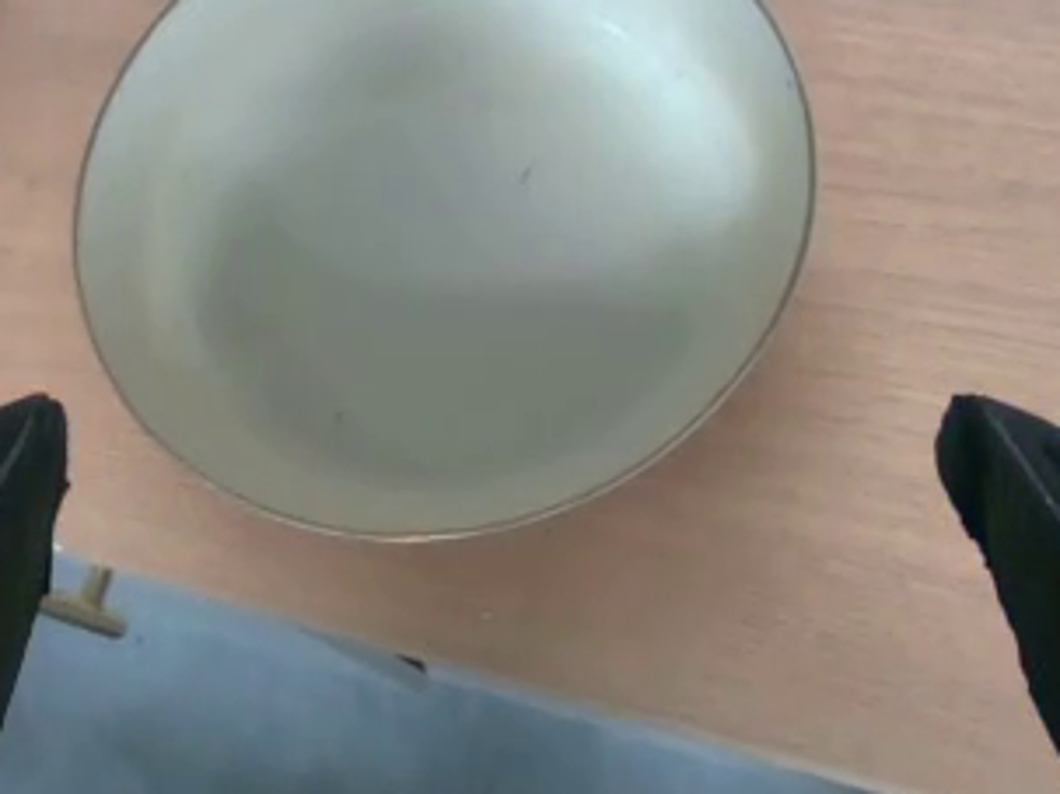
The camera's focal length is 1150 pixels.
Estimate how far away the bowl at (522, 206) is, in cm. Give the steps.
True size ~ 14.7 cm
Edge pixels: (78, 206), (809, 206)
Size in pixels = 809 - 78 = 731 px
Depth = focal length * true size / size in pixels = 1150 * 14.7 / 731 = 23.1 cm
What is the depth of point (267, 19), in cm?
25.9
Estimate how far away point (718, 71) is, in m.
0.236
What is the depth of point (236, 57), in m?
0.261
